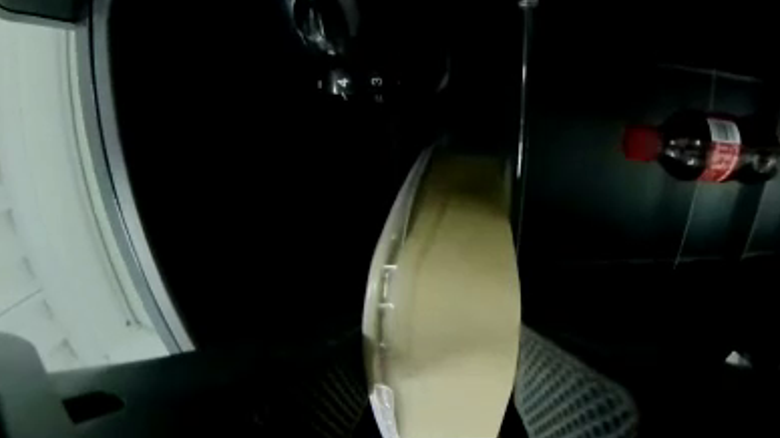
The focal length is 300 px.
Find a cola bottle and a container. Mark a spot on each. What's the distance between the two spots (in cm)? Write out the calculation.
Cola bottle: at (704, 151), depth: about 19.3 cm
Container: at (447, 296), depth: about 9.5 cm
Offset across the image: about 21.5 cm
Depth offset = 19.3 - 9.5 = 9.8 cm
Straight-line distance = sqrt(offset across the image^2 + depth offset^2) = sqrt(21.5^2 + 9.8^2) = 23.6 cm
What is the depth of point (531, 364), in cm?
8.3
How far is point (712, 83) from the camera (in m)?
0.273
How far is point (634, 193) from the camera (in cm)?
33.5
